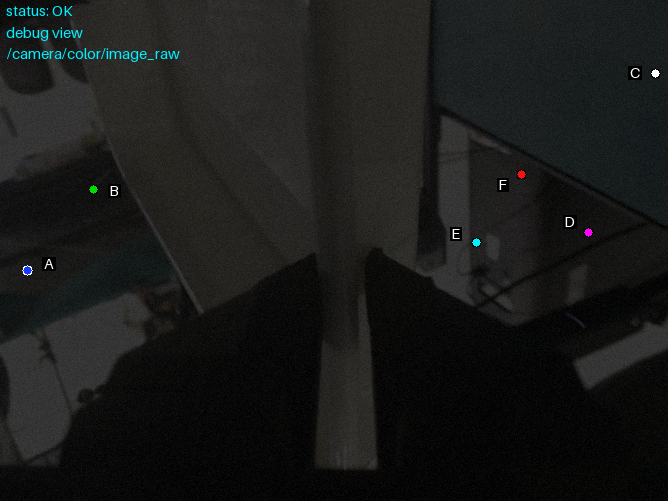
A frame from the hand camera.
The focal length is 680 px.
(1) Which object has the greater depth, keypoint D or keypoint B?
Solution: keypoint B
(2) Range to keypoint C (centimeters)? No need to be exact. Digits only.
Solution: 61
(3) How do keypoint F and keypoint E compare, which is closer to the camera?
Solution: keypoint F
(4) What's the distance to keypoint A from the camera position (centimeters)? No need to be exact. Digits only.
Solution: 371
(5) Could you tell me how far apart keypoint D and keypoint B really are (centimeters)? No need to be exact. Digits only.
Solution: 336
